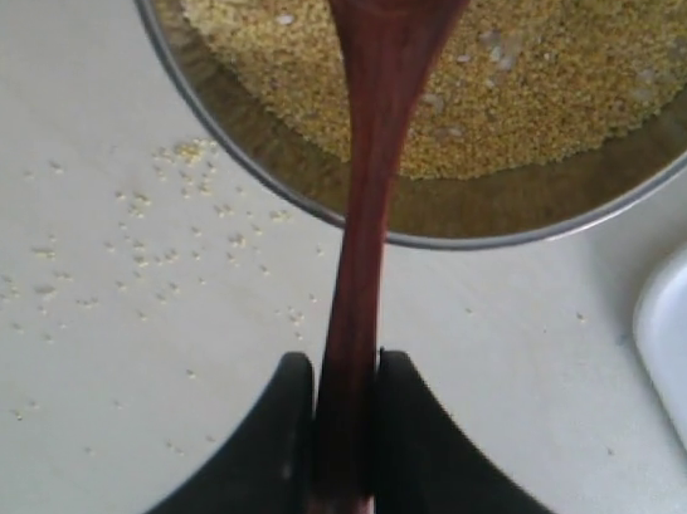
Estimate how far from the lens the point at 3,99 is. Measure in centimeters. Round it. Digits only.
19
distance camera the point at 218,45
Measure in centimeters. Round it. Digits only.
15
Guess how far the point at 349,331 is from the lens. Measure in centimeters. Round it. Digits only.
11
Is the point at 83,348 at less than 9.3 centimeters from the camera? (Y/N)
N
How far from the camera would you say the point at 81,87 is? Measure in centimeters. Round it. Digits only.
19
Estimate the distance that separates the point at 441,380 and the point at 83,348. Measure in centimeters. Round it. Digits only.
13
